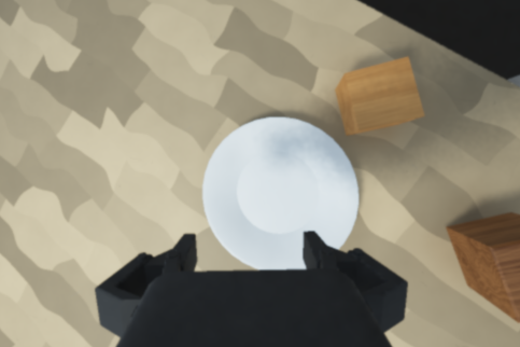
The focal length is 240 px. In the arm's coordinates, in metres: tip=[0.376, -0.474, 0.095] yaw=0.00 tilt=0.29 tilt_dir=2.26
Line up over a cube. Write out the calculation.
Cube: at (378, 97)
Where the gripper would land: (267, 210)
Error right in the image: about 0.091 m
Error up in the image: about 0.096 m
Image right, in the arm's axes = (cos(yaw), sin(yaw)) = (cos(0.00), sin(0.00)) = (1.000, 0.000)
Image up, in the arm's axes = (-sin(yaw), cos(yaw)) = (0.000, 1.000)
Move = error right * image right + error up * image up = 0.091 * (1.000, 0.000) + 0.096 * (0.000, 1.000) = (0.091, 0.096) m
Target = tip + move = (0.376, -0.474) + (0.091, 0.096) = (0.467, -0.378) m
Distance to move = sqrt(0.091^2 + 0.096^2) = 0.132 m
Lined up before the move (within 0.02 m)? 0.132 >= 0.02, so no
